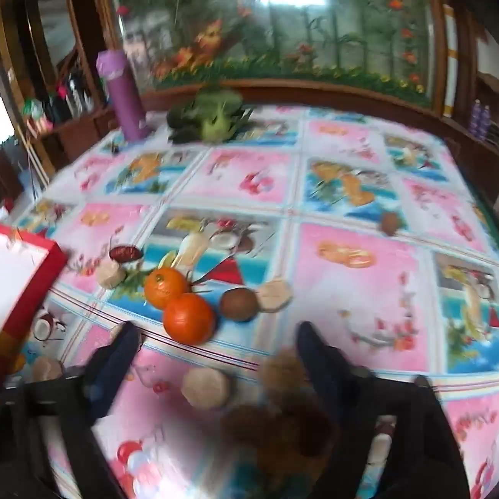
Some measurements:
The brown fruit at <238, 304>: how wide? Roughly is fine.
Answer: Maybe 1 inch.
Would the orange at <189, 319> make it through a 2 inches-wide passage? Write 1 for yes and 0 for no.
Answer: 1
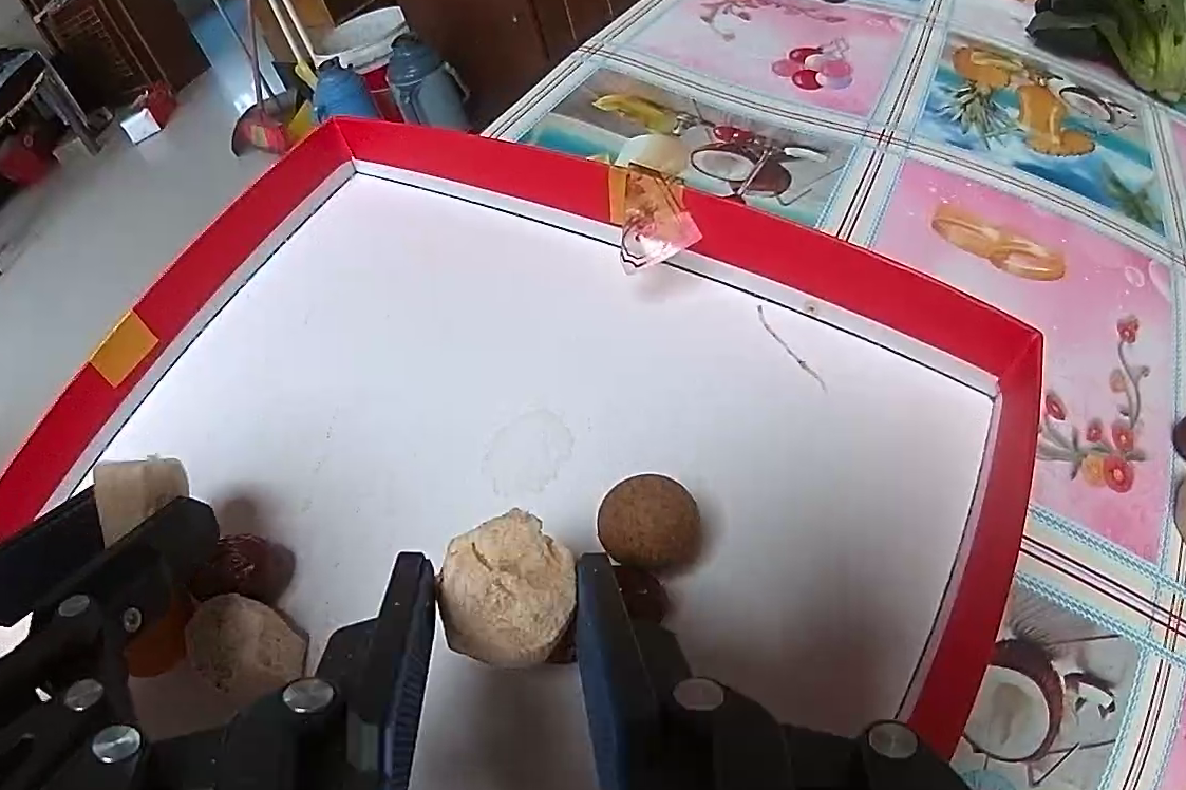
The brown round fruit at <647, 520>: how wide? Roughly is fine.
Answer: Maybe 1 inch.
